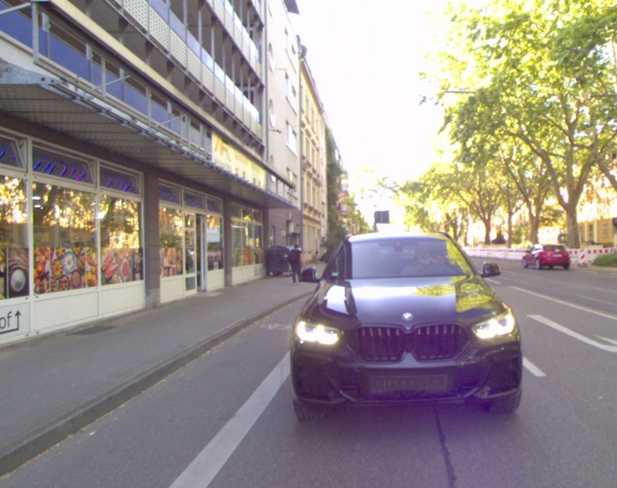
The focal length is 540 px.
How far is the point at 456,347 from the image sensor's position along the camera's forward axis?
12.8 ft

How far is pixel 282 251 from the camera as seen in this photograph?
81.4ft

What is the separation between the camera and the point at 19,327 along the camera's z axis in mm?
8550

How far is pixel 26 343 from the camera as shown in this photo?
8671 mm

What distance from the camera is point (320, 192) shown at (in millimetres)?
49878

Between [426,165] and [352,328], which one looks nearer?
[352,328]

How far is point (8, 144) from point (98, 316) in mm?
3482

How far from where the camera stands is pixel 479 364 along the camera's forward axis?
4.02m

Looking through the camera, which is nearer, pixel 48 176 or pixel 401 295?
pixel 401 295

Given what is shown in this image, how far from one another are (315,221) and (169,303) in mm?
31715

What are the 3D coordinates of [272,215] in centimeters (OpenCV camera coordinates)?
(-132, -139, 2672)

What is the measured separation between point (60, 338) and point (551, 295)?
12.2m

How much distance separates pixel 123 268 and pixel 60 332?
236 cm

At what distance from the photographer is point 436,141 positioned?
69.4 meters

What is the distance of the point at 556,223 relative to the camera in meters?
72.2

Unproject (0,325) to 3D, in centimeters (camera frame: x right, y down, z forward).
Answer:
(-399, 109, 815)

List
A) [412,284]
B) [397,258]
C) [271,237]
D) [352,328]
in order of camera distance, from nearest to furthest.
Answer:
[352,328] < [397,258] < [412,284] < [271,237]

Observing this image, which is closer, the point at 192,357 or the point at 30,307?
the point at 192,357

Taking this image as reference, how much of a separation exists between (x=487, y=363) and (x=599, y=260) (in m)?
33.5

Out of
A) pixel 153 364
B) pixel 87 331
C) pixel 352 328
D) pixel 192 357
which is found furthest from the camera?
pixel 87 331

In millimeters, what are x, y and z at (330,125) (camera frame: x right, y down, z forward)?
(3136, -12591, 58074)

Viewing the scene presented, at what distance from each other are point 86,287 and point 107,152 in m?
2.40

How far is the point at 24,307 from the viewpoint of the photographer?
28.4 feet
